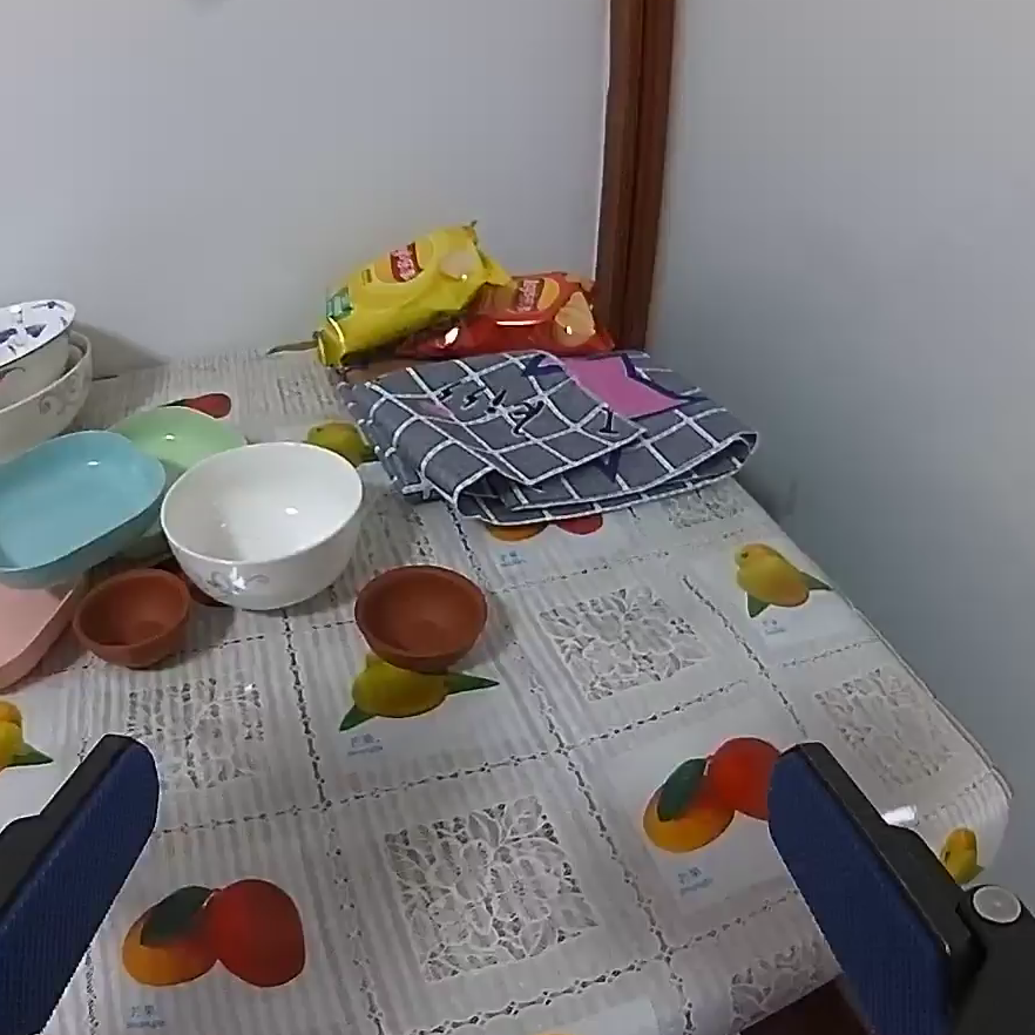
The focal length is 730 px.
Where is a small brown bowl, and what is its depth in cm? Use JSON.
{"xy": [419, 615], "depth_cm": 41.2}
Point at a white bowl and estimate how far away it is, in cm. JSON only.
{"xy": [262, 525], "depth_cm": 46.8}
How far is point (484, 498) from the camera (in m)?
0.475
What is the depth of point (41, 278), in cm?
60.6
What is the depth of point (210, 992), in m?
0.245
